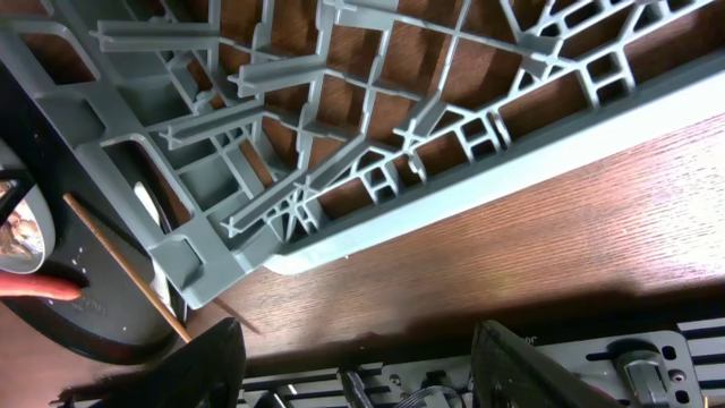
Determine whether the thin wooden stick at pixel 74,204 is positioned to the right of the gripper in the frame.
no
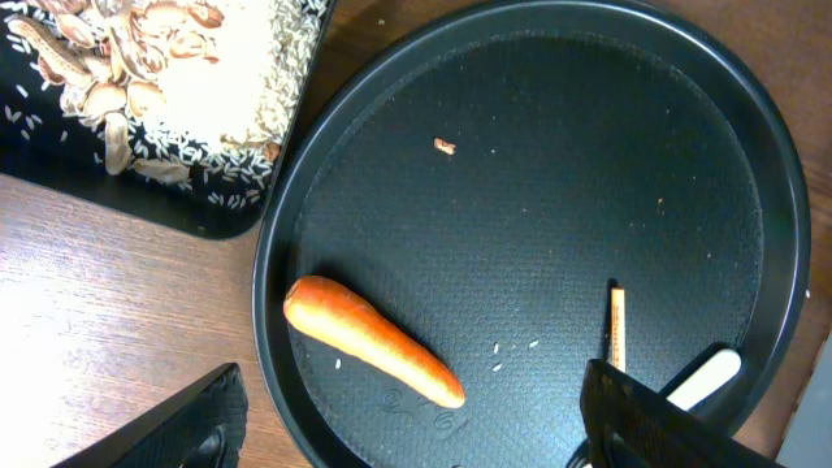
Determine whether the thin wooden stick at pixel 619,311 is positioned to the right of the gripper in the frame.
yes
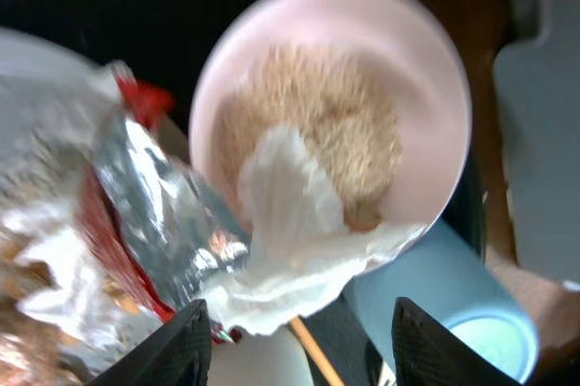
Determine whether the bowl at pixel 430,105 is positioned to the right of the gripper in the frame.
yes
